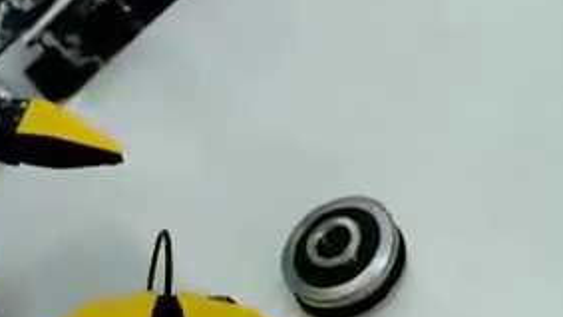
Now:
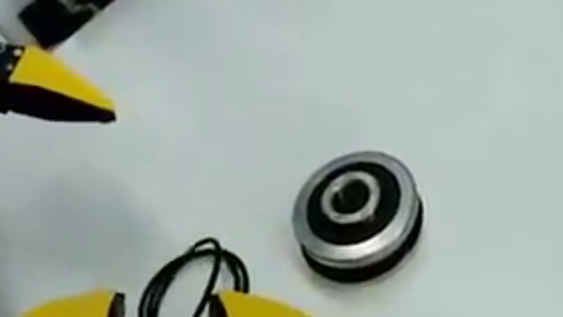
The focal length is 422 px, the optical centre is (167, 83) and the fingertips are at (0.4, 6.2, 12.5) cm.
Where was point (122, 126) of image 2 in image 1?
[130, 171]
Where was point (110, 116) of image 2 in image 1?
[117, 158]
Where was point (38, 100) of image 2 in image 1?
[47, 149]
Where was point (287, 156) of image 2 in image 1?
[279, 204]
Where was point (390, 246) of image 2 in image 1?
[372, 283]
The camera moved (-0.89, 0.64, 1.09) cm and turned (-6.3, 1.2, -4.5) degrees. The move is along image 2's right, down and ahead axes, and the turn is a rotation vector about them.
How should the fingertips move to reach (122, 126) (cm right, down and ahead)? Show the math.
In image 1: (130, 171)
Lens distortion: small
Corrected for the turn = (130, 171) rotated by (6.3, -1.2, 4.5) degrees = (117, 120)
Shift in y = 120 − 126 = -6 px, too small to triangulate
Estimated depth ≈ 27.8 cm
Right of the camera = (x − centre x) × depth / focal length = (122 − 167) × 27.8 / 422 = -3.0 cm
Down from the camera = (y − centre y) × depth / focal length = (126 − 83) × 27.8 / 422 = 2.8 cm
From the fingertips = (right, down, depth) − fingertips = (-3.0, 2.8, 27.8) − (0.4, 6.2, 12.5) = (-3.4, -3.4, 15.3) cm
Would the fingertips close on that exact spot? no
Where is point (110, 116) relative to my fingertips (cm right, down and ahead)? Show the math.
In image 1: (117, 158)
Lens distortion: too large to triangulate
Estimated depth ≈ 17.1 cm
Right of the camera = (x − centre x) × depth / focal length = (110 − 167) × 17.1 / 422 = -2.3 cm
Down from the camera = (y − centre y) × depth / focal length = (116 − 83) × 17.1 / 422 = 1.3 cm
From the fingertips = (right, down, depth) − fingertips = (-2.3, 1.3, 17.1) − (0.4, 6.2, 12.5) = (-2.7, -4.9, 4.6) cm
Would the fingertips close on that exact spot? no
